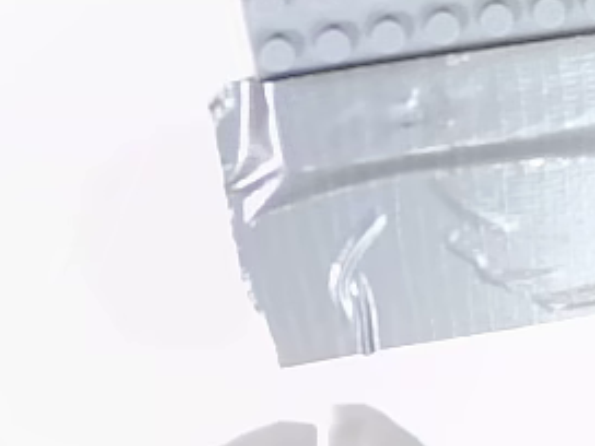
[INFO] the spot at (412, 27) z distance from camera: 0.17 metres
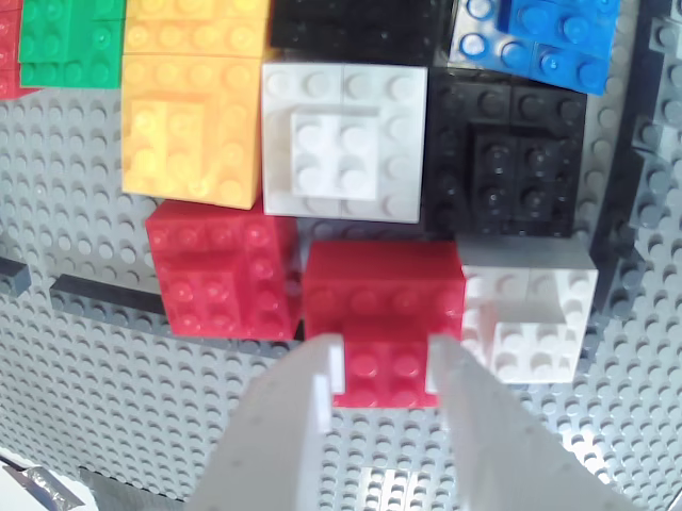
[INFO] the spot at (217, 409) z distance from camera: 0.17 metres
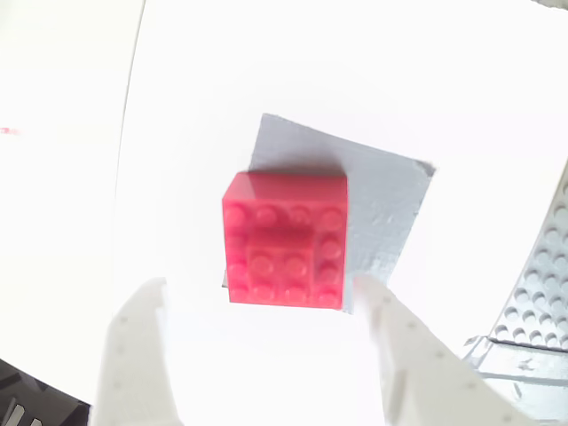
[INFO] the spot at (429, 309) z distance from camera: 0.16 metres
